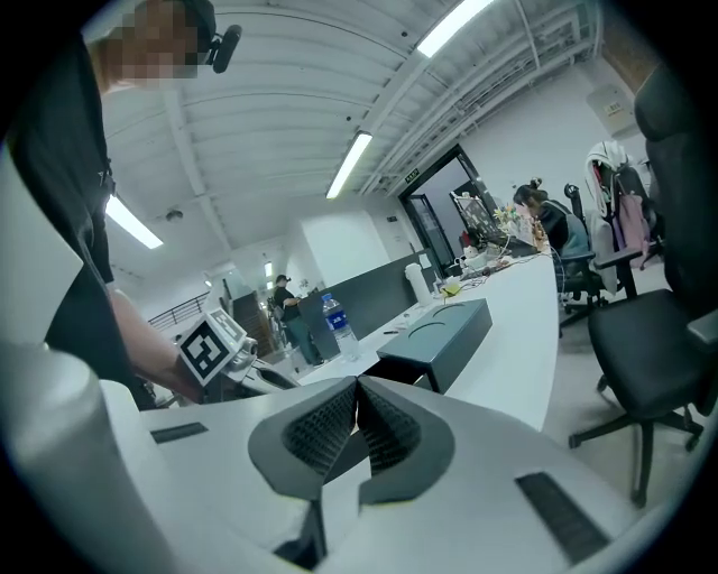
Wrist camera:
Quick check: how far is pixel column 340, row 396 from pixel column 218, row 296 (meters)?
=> 4.828 m
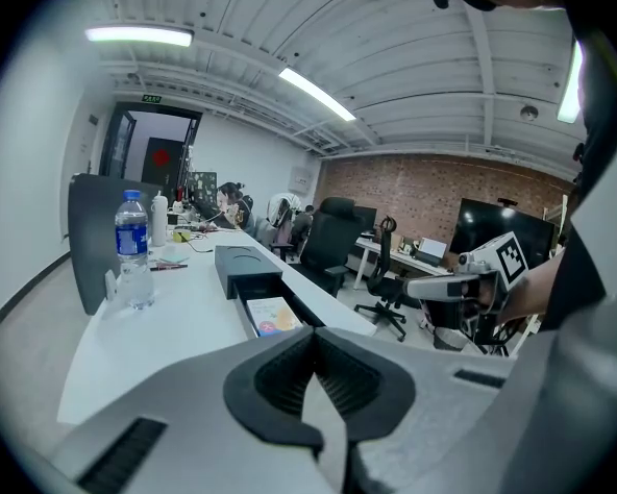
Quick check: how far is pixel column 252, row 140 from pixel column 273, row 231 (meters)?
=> 2.728 m
